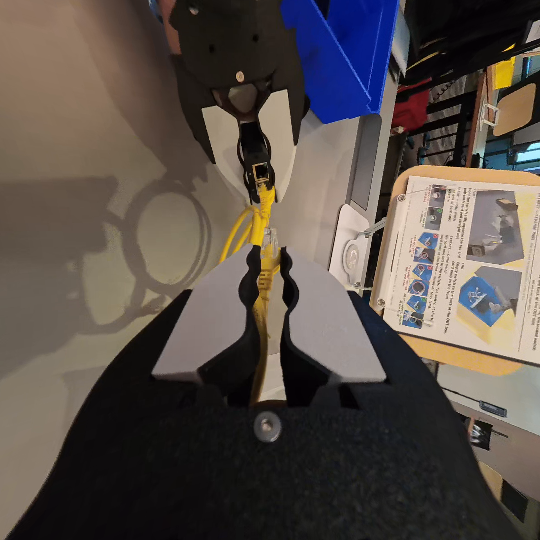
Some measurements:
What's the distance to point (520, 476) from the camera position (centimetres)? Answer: 443.4 centimeters
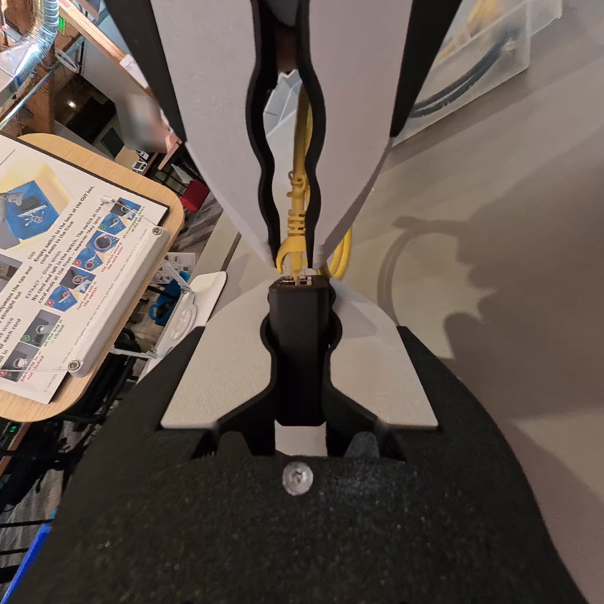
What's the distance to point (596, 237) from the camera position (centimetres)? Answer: 13.9 centimeters
